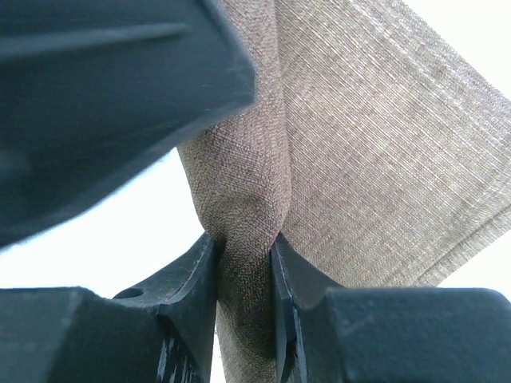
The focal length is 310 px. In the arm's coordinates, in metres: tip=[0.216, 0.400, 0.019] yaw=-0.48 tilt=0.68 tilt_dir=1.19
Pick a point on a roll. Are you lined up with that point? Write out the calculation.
Roll: pixel (240, 183)
Where the gripper would land if lowered vertically: (244, 234)
Gap right in the picture ≈ 0.002 m
Gap up in the picture ≈ 0.029 m
Picture right, in the arm's axes = (cos(yaw), sin(yaw)) = (cos(-0.48), sin(-0.48)) = (0.887, -0.462)
Picture up, in the arm's axes = (-sin(yaw), cos(yaw)) = (0.462, 0.887)
Move = gap right × picture right + gap up × picture up = 0.002 × (0.887, -0.462) + 0.029 × (0.462, 0.887) = (0.015, 0.025) m
Target = tip + move = (0.216, 0.400) + (0.015, 0.025) = (0.231, 0.425) m
Distance to move = √(0.015² + 0.025²) = 0.029 m
Lined up (within 0.02 m)? 0.029 ≥ 0.02, so no
